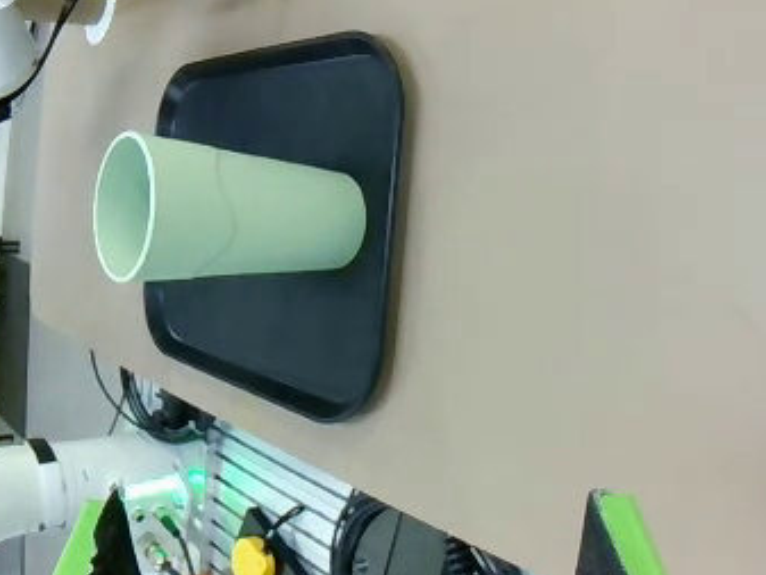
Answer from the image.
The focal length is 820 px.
If you swept your gaze across the photo from one side edge to the other, which edge, right or left, should you start from to reach the cup as late as possible? Answer: right
If the robot turns its camera a little to the left, does the cup move toward the middle of the view? Answer: yes
